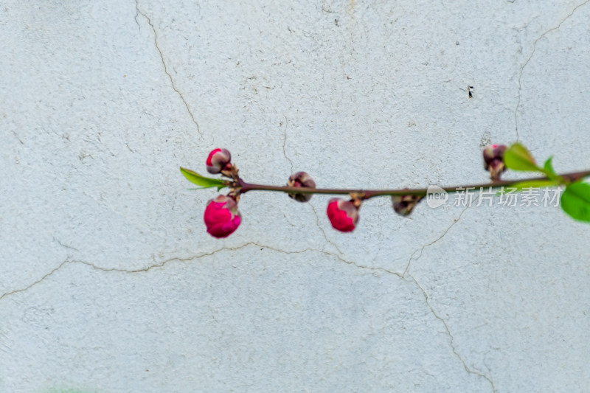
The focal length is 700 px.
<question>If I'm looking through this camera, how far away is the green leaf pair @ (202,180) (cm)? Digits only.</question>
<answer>25.0</answer>
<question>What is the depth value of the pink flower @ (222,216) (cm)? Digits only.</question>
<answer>25.0</answer>
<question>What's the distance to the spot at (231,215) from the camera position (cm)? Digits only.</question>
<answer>25.1</answer>
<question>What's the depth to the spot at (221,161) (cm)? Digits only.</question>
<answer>26.7</answer>
